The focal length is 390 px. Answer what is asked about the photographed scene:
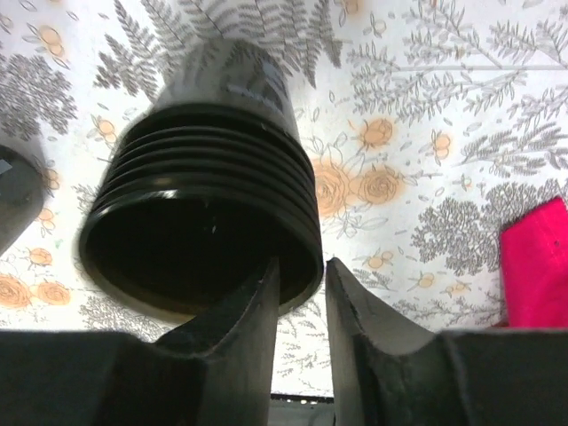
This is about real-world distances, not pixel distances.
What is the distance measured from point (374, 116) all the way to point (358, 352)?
8.24 inches

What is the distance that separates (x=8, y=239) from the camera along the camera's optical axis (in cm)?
25.0

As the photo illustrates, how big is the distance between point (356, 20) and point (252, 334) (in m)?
0.203

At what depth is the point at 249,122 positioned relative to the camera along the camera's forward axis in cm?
14.2

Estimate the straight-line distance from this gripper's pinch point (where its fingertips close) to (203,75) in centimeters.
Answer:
9.9

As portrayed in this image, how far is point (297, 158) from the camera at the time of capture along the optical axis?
151 millimetres

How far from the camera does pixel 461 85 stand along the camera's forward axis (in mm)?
237

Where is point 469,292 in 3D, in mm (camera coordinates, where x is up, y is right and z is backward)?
(-67, 157, -316)

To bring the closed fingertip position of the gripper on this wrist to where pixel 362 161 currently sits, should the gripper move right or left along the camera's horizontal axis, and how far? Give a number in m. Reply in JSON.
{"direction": "right", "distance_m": 0.048}

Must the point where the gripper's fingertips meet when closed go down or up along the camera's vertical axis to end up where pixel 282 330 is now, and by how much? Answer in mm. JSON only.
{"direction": "down", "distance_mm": 87}

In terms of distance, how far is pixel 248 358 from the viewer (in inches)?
3.12

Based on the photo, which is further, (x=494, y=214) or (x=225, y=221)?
(x=494, y=214)

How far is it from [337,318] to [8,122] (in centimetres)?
27.5

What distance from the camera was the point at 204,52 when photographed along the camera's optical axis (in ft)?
0.721

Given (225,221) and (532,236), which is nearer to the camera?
(225,221)

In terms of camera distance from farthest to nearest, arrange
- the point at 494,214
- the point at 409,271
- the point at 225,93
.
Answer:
1. the point at 409,271
2. the point at 494,214
3. the point at 225,93

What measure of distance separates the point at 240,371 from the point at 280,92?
16.9cm

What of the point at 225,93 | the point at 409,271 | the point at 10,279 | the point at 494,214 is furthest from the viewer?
the point at 10,279

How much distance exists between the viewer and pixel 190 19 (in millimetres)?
230

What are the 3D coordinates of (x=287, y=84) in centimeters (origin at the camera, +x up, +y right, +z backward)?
(8.0, 0.2, -24.0)

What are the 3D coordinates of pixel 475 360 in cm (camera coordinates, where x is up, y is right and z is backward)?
(-1.2, 1.6, -3.1)

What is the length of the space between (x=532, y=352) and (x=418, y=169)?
249 millimetres

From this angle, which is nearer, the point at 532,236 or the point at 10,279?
the point at 532,236

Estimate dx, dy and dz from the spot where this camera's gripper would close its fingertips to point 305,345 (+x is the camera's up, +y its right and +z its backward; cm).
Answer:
(-10.5, 1.4, -20.9)

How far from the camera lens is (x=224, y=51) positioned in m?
0.216

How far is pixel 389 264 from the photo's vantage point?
12.07 inches

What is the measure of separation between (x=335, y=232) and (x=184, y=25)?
17.4 cm
